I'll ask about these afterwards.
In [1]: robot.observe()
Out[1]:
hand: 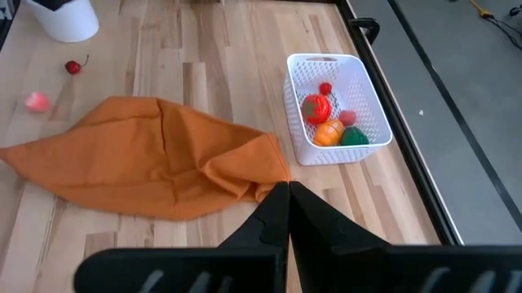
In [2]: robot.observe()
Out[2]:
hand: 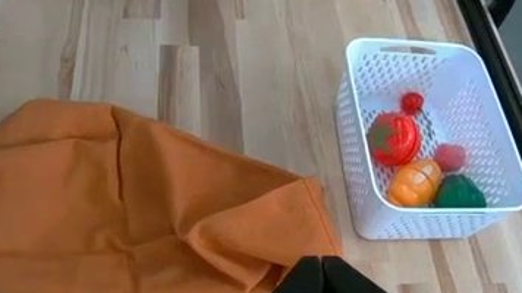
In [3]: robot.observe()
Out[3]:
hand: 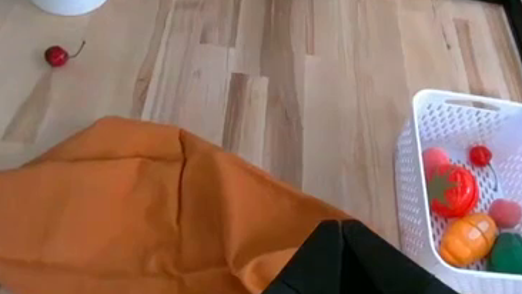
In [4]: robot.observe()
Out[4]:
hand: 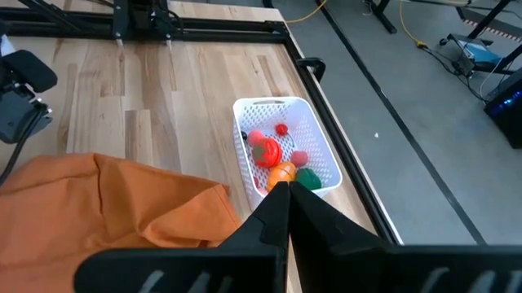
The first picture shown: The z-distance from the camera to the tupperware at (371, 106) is 465 mm.
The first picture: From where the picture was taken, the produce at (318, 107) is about 467 mm away.
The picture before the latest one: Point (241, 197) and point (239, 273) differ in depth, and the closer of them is point (239, 273).
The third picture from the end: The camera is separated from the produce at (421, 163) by 468 mm.
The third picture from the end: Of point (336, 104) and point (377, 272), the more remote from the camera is point (336, 104).
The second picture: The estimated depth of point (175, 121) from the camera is 501 mm.
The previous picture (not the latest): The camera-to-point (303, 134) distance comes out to 517 mm.
